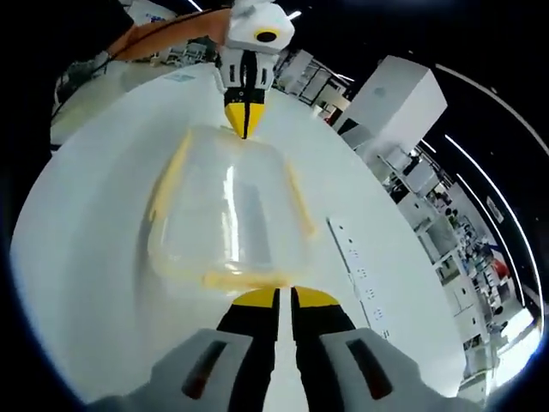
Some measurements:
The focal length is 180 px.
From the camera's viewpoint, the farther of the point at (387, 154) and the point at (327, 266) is the point at (387, 154).
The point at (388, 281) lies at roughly 329 mm from the camera.
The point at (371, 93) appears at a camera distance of 2499 mm.
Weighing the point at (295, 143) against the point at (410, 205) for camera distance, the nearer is the point at (295, 143).
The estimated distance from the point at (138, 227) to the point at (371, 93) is 3587 mm.
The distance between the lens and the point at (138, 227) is 158 mm.
